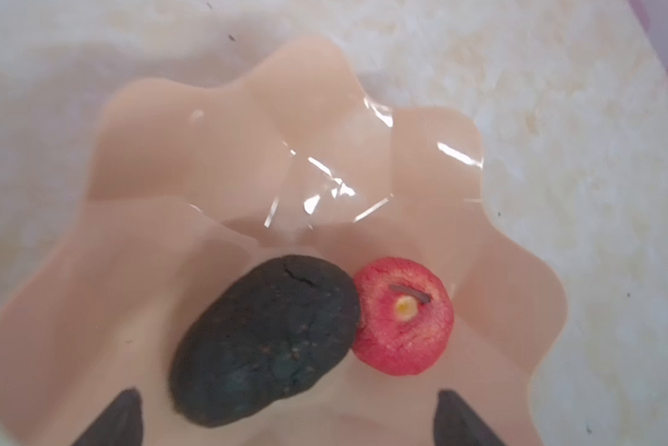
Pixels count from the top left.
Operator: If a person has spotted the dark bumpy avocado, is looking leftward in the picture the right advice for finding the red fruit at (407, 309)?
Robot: no
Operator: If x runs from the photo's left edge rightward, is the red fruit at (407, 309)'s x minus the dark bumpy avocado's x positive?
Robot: yes
